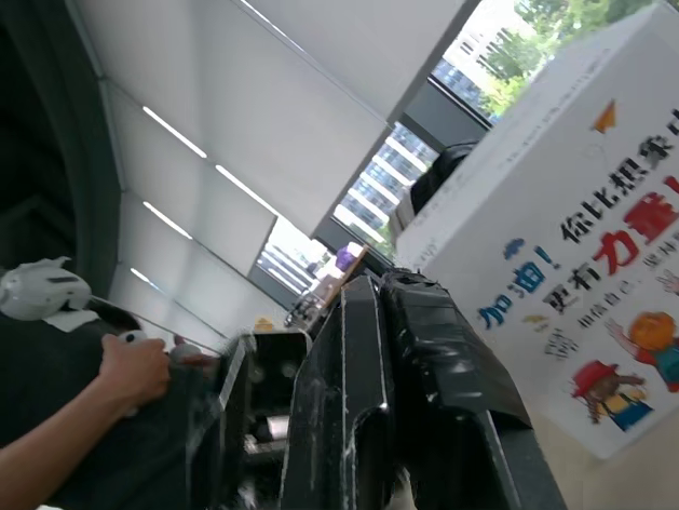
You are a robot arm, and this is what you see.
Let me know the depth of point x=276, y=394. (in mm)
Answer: About 192 mm.
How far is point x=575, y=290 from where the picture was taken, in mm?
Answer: Roughly 196 mm.
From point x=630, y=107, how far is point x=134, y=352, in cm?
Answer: Roughly 66.1 cm in a straight line.
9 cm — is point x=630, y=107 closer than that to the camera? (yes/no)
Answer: no
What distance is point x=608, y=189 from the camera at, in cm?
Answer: Estimated at 18.3 cm.
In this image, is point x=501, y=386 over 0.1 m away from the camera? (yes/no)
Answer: no
